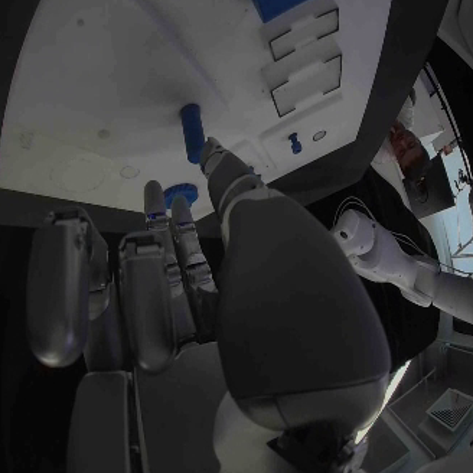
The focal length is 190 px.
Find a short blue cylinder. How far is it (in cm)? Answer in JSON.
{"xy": [193, 131], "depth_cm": 14.0}
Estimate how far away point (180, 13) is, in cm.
8.7
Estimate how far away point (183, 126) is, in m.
0.142
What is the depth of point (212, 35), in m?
0.107
